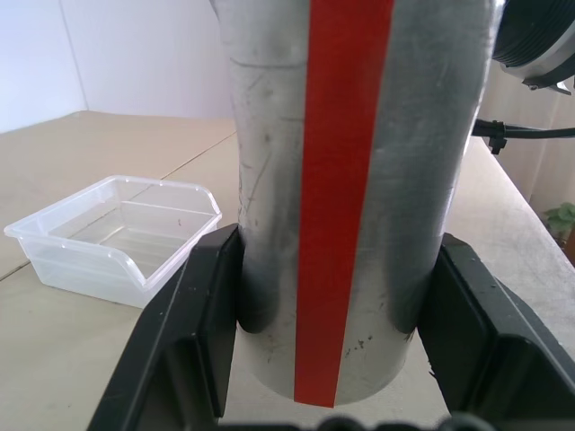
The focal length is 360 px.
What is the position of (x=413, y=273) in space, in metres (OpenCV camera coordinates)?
(0.026, 0.011, 0.072)

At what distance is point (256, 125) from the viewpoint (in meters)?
0.062

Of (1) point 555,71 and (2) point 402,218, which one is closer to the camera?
(2) point 402,218

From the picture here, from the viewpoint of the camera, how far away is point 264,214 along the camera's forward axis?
0.068 m

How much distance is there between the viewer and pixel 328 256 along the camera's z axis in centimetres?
6.7

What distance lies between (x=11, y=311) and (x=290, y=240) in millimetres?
242

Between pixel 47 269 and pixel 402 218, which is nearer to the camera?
pixel 402 218

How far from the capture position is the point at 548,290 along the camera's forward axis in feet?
0.802

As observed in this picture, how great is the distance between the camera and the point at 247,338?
0.089 meters

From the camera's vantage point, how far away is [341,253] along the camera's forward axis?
66 mm

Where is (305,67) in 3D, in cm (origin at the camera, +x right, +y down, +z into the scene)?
(0.3, -2.4, 5.6)

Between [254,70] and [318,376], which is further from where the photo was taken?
[318,376]

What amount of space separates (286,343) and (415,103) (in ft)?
0.187

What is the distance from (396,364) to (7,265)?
297mm

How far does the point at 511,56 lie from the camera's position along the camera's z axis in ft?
0.640

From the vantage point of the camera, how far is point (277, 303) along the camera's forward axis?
0.076m
